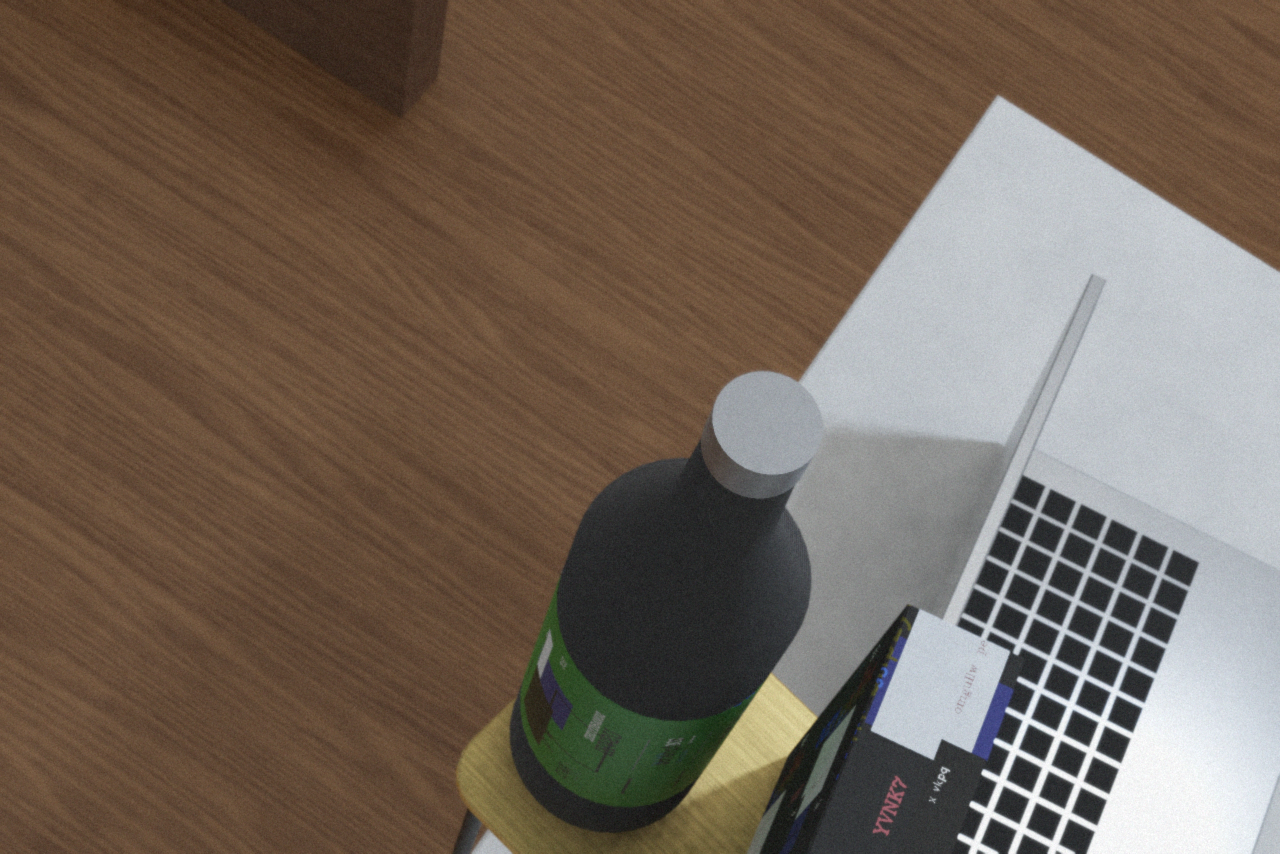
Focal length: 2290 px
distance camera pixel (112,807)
2.1 m.
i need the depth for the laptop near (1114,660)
1.2 m.
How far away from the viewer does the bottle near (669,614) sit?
0.7 m.
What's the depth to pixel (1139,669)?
1.2 m.
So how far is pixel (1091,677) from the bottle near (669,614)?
0.6 m.
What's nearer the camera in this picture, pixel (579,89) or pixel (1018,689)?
Pixel (1018,689).
